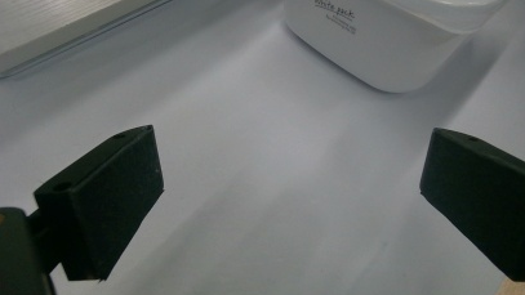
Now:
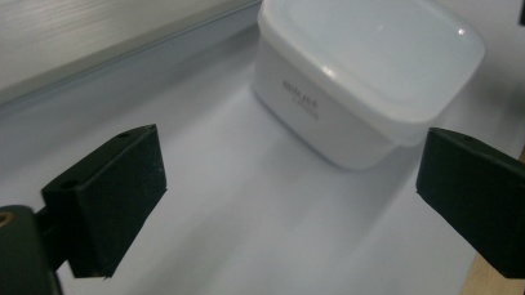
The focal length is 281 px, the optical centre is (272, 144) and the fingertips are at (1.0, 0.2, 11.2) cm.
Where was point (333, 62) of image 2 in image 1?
out of view
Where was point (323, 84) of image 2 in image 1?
out of view
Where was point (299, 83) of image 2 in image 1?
out of view
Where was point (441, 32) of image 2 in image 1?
out of view
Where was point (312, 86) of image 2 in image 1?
out of view
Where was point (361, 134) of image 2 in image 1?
[409, 38]
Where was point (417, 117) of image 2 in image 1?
[477, 1]
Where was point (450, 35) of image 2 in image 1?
out of view
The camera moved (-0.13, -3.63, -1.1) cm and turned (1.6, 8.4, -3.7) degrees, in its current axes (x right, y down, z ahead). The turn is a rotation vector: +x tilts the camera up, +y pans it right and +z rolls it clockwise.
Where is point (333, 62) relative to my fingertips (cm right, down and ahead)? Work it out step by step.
Same point in image 1: out of view, so can't triangulate
Depth by eye ≈ 13.6 cm
Right of the camera = (x − centre x) × depth ÷ focal length = (333 − 272) × 13.6 ÷ 281 = 3.0 cm
Down from the camera = (y − centre y) × depth ÷ focal length = (62 − 144) × 13.6 ÷ 281 = -4.0 cm
From the fingertips = (right, down, depth) − fingertips = (3.0, -4.0, 13.6) − (1.0, 0.2, 11.2) = (2.0, -4.2, 2.4) cm
Would the fingertips close on that exact spot? no
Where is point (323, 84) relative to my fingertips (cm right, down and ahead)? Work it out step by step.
Same point in image 1: out of view, so can't triangulate
Depth by eye ≈ 13.7 cm
Right of the camera = (x − centre x) × depth ÷ focal length = (323 − 272) × 13.7 ÷ 281 = 2.5 cm
Down from the camera = (y − centre y) × depth ÷ focal length = (84 − 144) × 13.7 ÷ 281 = -2.9 cm
From the fingertips = (right, down, depth) − fingertips = (2.5, -2.9, 13.7) − (1.0, 0.2, 11.2) = (1.5, -3.1, 2.5) cm
Would the fingertips close on that exact spot? no
